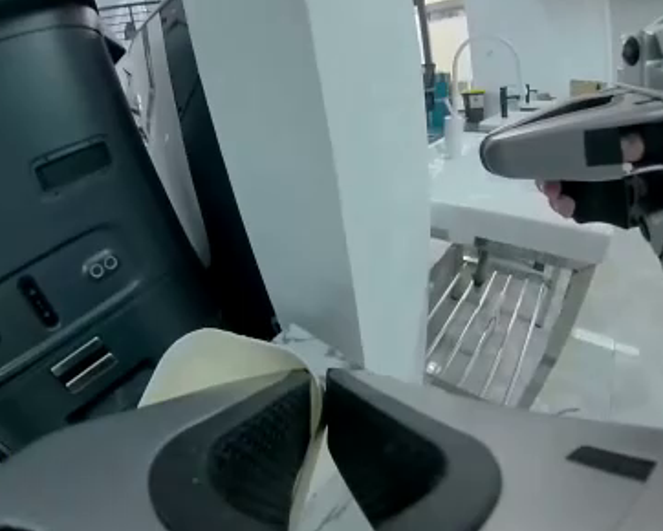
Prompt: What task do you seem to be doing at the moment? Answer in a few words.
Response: Gripping a thin, curved item

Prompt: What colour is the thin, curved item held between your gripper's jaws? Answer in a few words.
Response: Cream or off-white

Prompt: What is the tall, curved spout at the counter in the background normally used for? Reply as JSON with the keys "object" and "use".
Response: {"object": "faucet", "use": "dispensing water at a sink"}

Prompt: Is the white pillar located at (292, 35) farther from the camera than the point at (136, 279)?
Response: no

